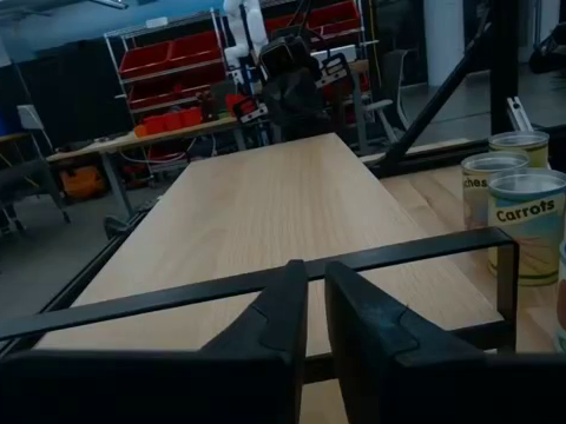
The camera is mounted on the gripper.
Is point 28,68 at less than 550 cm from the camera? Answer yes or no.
yes
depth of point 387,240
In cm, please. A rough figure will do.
around 19 cm
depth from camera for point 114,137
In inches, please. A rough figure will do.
around 129 in
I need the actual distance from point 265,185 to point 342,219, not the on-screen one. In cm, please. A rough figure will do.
around 12 cm
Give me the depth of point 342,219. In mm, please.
around 218 mm
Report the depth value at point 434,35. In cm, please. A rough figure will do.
around 455 cm
